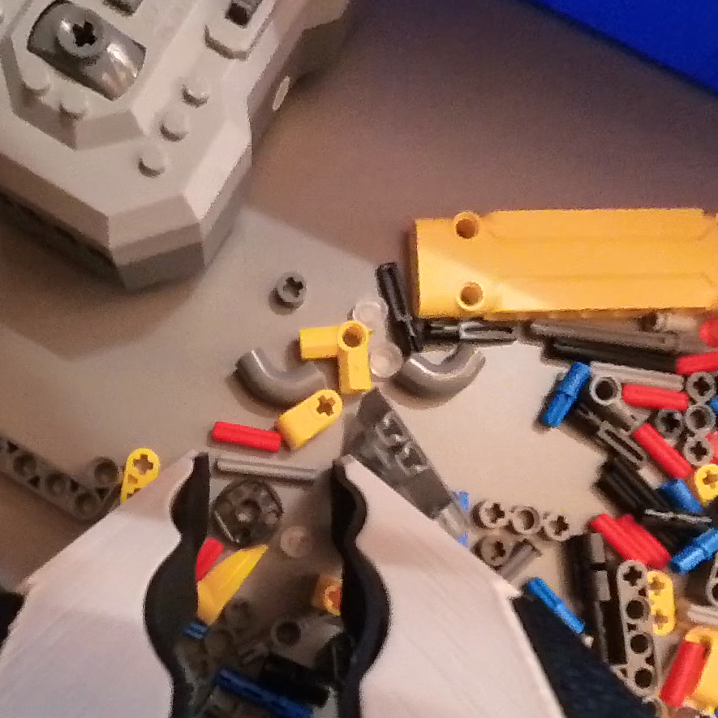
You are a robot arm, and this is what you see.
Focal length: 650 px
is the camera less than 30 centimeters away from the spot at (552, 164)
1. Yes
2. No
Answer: 1
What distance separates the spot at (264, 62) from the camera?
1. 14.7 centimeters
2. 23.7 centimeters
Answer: 1
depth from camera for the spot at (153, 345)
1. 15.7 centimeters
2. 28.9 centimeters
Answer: 1
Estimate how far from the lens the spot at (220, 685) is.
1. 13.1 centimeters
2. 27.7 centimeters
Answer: 1
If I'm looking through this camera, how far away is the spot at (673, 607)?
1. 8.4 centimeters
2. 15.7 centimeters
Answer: 2
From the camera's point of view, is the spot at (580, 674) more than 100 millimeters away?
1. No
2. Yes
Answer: 1
